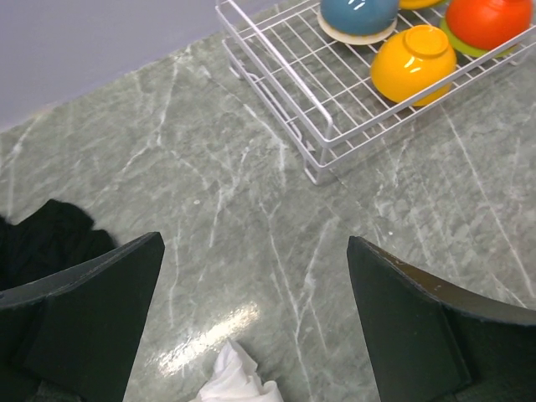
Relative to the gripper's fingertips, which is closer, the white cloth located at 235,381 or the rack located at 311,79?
white cloth
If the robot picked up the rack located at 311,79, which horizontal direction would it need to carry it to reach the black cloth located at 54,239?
left
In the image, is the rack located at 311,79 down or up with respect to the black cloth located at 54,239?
up
